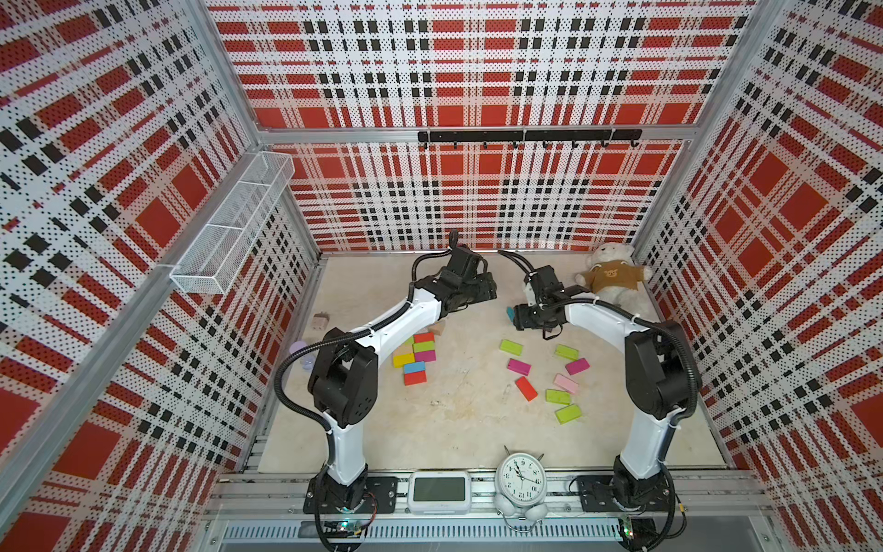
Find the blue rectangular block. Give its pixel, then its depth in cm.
(409, 367), 95.2 cm
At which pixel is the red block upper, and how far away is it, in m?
(429, 337), 1.008 m
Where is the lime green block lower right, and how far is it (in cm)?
(559, 396), 88.5 cm
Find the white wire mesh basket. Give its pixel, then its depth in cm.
(212, 266), 69.6 cm
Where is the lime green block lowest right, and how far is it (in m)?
(566, 413), 0.866 m
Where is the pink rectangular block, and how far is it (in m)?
(564, 382), 0.915 m
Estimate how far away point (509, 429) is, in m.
0.852
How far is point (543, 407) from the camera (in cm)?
88.1
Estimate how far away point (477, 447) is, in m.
0.820
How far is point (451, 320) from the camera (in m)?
1.051
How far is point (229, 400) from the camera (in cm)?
81.9
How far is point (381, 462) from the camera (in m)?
0.801
